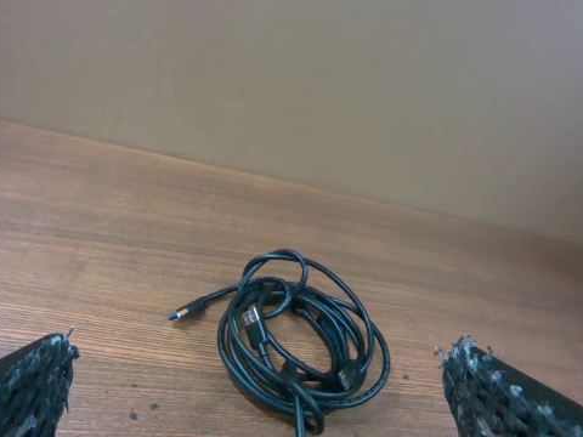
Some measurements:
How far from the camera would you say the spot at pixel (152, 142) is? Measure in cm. 58.3
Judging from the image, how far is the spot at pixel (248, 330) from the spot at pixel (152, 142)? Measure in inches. 15.3
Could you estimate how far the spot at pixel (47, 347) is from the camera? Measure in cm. 8.2
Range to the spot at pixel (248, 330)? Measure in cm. 30.3
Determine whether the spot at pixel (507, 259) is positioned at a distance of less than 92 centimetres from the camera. yes
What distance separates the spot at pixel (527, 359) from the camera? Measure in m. 0.423
